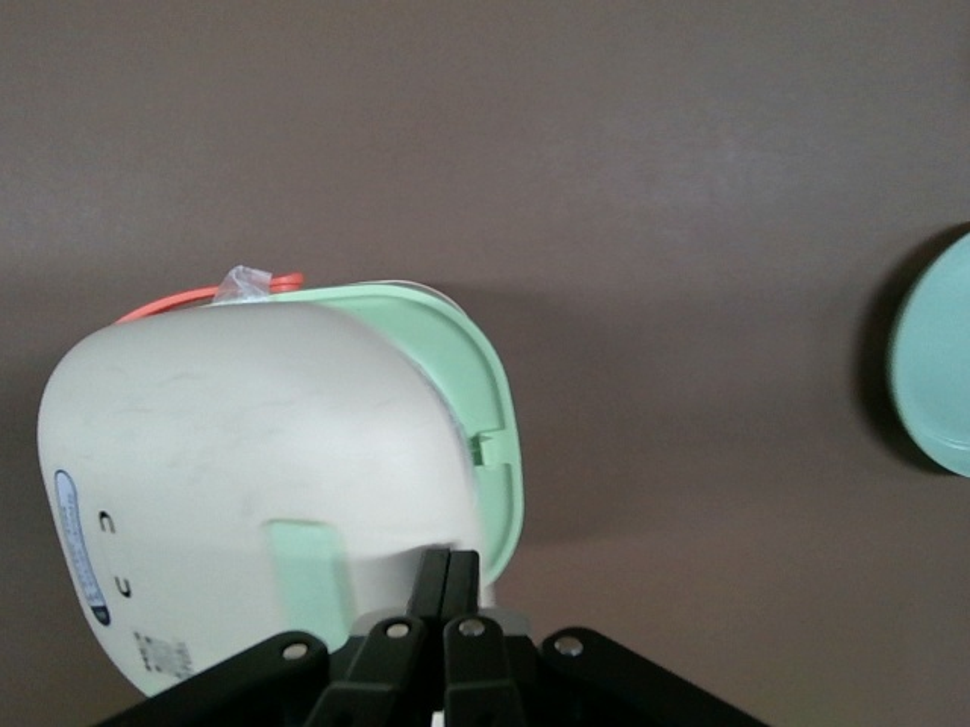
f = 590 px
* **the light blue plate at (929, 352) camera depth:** 17 in.
